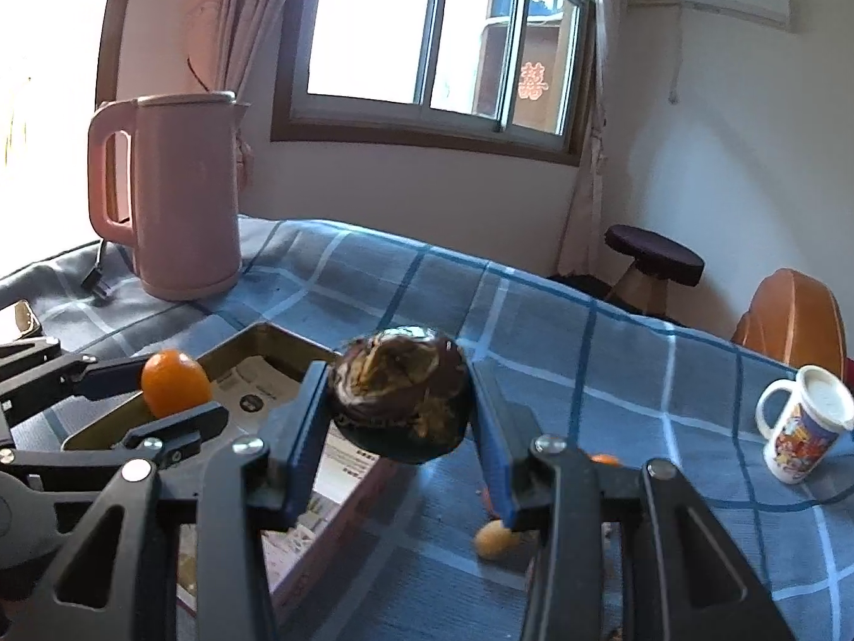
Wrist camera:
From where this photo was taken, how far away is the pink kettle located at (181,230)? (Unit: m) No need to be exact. 0.38 meters
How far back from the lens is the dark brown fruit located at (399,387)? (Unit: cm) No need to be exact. 10 centimeters
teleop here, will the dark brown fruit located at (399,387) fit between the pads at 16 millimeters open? No
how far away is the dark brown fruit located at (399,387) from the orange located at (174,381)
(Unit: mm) 116 millimeters
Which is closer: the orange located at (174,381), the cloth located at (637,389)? The orange
